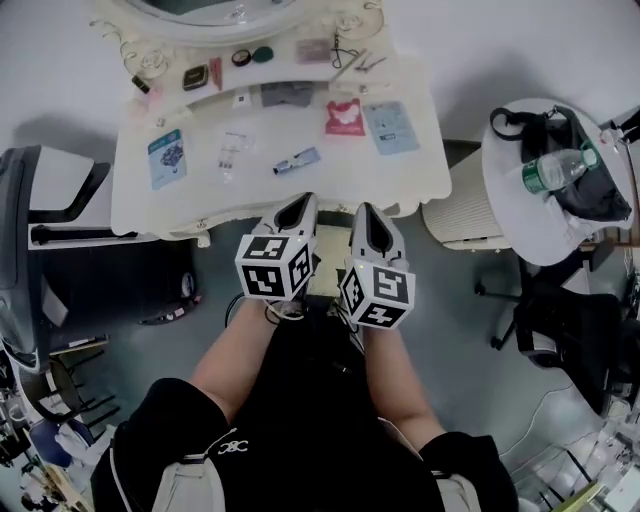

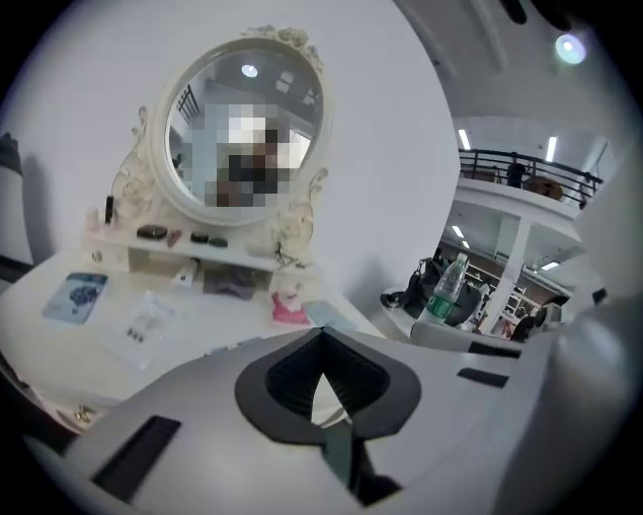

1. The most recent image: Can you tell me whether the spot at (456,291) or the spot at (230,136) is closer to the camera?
the spot at (230,136)
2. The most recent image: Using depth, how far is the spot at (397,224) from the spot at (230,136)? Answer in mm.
about 872 mm
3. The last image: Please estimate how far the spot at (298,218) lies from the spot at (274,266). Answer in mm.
about 189 mm
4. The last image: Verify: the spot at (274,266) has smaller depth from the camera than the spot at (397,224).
yes
